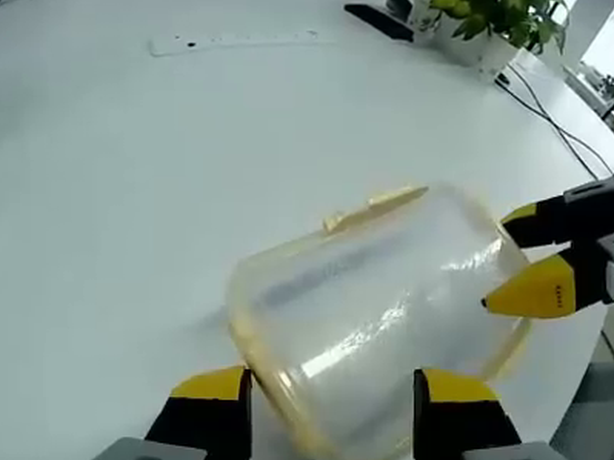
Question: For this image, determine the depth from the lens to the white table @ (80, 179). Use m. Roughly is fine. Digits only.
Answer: 0.21

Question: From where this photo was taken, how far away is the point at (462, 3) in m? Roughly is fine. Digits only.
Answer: 0.47

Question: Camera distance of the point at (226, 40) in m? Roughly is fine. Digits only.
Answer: 0.39

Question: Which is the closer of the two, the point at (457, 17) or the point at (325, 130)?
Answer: point at (325, 130)

